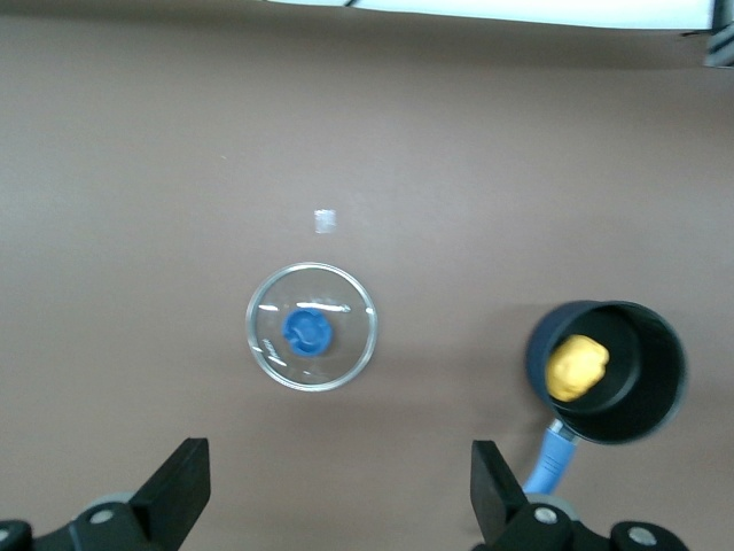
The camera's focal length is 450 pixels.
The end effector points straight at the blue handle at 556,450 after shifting 23 centimetres to the right and 17 centimetres down.
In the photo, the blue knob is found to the left of the gripper.
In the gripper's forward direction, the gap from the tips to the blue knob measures 38 centimetres.
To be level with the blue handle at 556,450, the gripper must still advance 34 centimetres.
